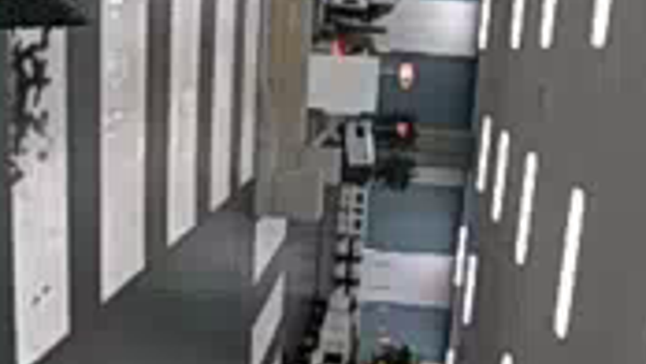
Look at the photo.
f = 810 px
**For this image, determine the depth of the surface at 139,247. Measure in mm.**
About 3772mm from the camera.

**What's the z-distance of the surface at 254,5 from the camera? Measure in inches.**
Roughly 243.0in.

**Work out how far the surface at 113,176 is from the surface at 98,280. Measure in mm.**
About 433mm.

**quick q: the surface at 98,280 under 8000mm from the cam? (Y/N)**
Y

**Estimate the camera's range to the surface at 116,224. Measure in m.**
Its depth is about 3.447m.

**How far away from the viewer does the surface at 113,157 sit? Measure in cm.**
Its depth is about 336.2cm.

